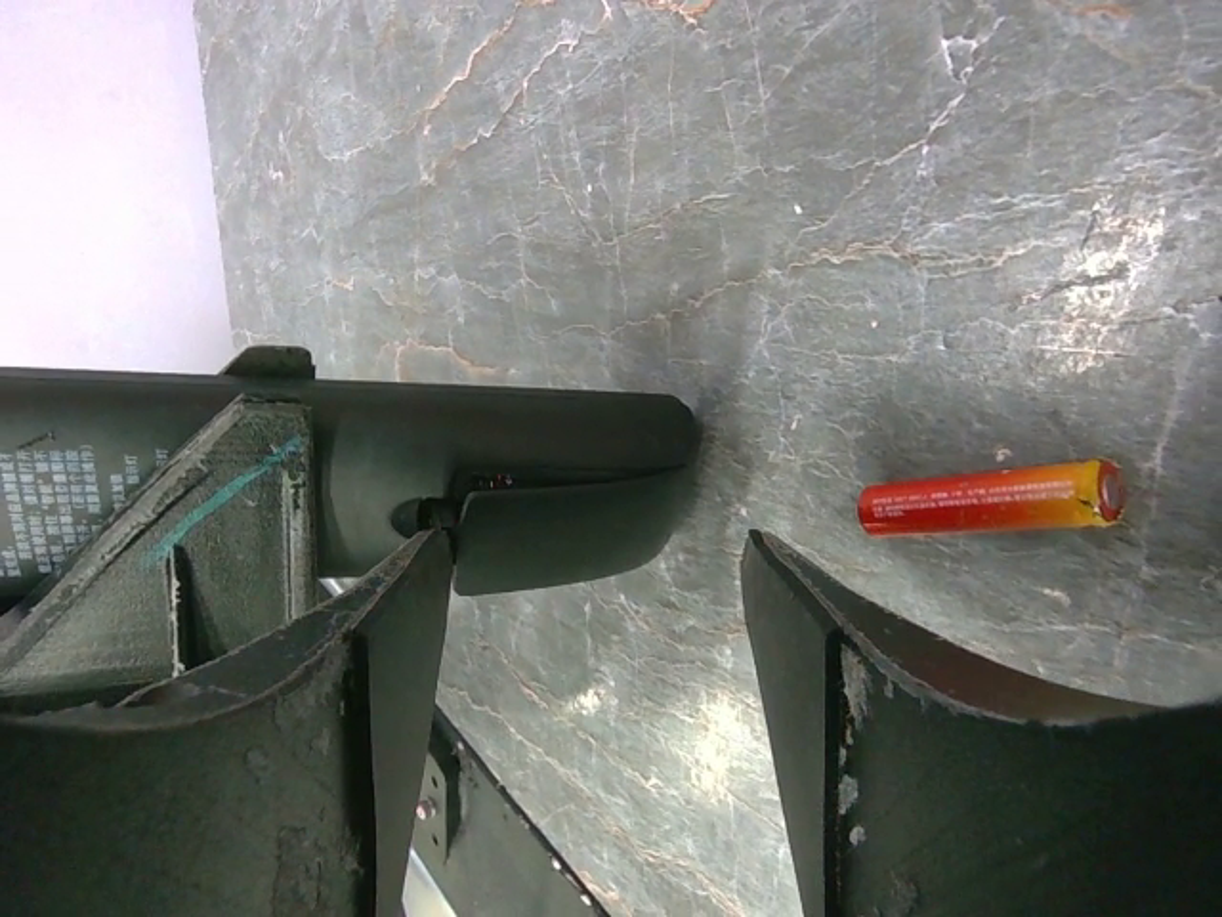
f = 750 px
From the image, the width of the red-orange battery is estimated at 1.0 centimeters.
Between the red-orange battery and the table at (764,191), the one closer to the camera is the red-orange battery.
